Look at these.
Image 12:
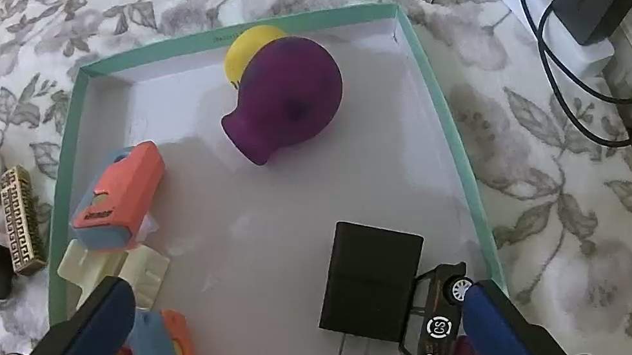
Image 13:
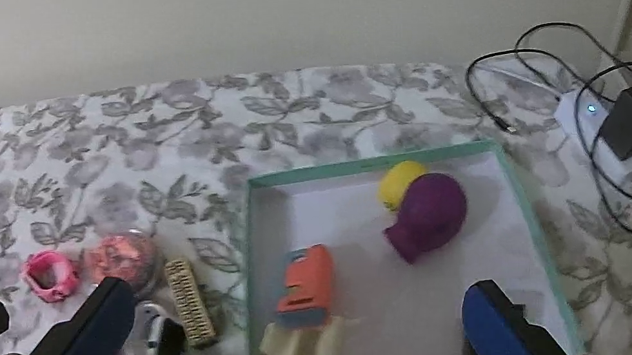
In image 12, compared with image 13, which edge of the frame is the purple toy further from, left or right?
Right.

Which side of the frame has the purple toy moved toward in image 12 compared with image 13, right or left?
Left.

